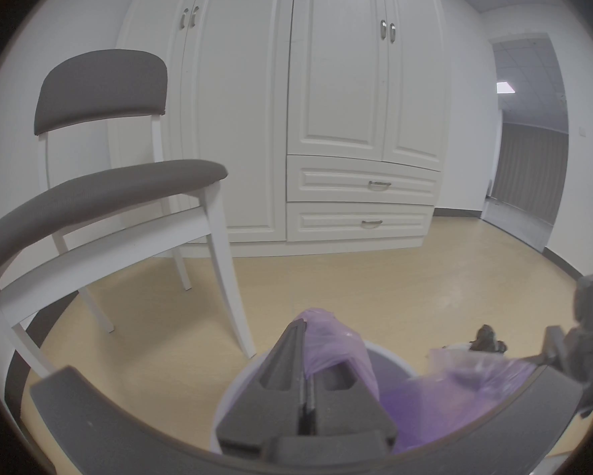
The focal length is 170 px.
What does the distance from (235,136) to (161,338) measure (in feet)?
2.29

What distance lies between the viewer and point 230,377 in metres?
0.33

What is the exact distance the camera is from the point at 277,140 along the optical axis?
0.57 meters

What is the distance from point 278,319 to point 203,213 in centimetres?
40.4

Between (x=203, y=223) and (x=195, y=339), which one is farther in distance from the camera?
(x=195, y=339)

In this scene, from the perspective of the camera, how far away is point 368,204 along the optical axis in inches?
28.40

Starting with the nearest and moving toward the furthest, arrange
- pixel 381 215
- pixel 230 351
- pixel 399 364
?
pixel 399 364
pixel 230 351
pixel 381 215

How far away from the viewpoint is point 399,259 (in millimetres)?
774

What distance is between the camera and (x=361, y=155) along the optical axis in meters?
0.62

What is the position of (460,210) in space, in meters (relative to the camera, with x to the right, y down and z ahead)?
(1.826, -0.297, 1.446)

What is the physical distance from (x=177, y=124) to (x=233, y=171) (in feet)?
0.95

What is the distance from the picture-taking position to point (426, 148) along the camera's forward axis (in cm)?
62.2

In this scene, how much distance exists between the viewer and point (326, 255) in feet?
2.72

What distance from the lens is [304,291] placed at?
61.0 centimetres

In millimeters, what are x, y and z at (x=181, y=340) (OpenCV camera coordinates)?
(-329, 291, 396)

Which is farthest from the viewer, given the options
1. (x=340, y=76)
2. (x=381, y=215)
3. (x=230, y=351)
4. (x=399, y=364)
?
(x=381, y=215)

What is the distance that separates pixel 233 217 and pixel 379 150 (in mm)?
667

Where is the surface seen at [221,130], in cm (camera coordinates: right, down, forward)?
(-27.4, -38.2, 53.4)

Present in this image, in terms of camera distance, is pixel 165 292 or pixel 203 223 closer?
pixel 203 223

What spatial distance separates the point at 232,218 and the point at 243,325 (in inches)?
18.74

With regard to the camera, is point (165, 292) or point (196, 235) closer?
point (196, 235)

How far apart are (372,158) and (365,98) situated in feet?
0.80

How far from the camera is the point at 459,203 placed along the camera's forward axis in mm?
1402
